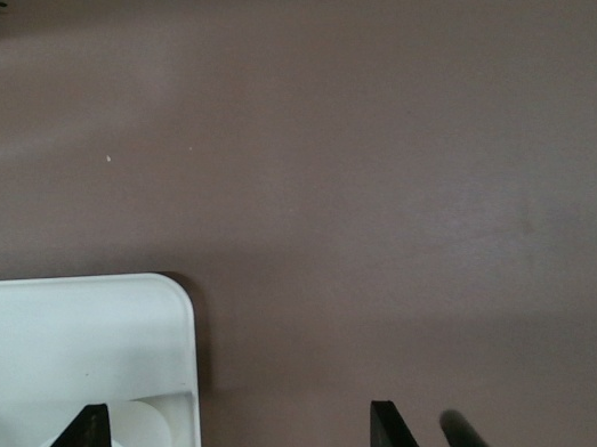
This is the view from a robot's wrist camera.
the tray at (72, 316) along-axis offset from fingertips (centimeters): 17.5
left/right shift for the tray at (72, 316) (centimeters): left: 13.8
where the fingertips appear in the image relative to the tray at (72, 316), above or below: below
